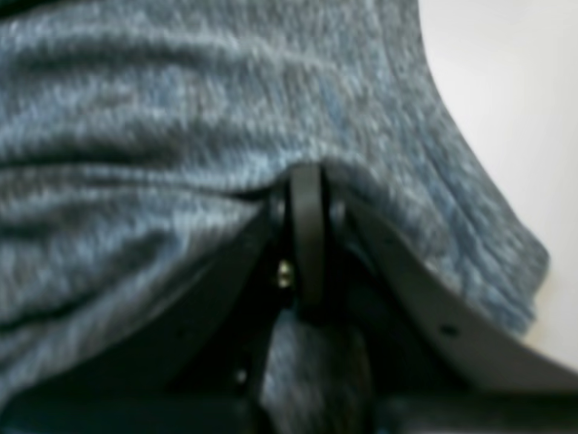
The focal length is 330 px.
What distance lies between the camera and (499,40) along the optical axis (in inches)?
5.52

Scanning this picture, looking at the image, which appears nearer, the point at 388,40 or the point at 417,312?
the point at 417,312

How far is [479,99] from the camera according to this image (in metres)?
0.13

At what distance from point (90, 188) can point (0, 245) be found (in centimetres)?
3.0

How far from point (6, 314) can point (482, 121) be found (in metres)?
0.18

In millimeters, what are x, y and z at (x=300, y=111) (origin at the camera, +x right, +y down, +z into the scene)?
(4, -37, 118)

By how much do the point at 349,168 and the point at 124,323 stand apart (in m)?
0.09

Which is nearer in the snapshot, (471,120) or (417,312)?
(417,312)

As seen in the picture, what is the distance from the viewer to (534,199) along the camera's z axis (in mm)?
127

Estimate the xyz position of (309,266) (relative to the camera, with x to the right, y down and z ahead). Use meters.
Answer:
(0.006, 0.014, 0.094)

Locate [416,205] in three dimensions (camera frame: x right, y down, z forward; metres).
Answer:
(0.045, -0.004, 0.113)

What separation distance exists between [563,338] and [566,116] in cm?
9.6

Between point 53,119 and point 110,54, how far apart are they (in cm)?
2.8

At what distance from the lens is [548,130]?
0.441 feet

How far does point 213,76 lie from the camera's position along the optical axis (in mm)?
119

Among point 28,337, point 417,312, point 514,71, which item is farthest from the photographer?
point 514,71

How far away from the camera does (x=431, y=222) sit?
4.43 inches

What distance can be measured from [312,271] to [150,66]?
0.09 metres

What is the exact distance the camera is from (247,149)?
0.378 feet

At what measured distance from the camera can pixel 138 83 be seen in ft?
0.39

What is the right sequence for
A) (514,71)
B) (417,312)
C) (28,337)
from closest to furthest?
(417,312) < (28,337) < (514,71)

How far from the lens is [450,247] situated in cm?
11.3
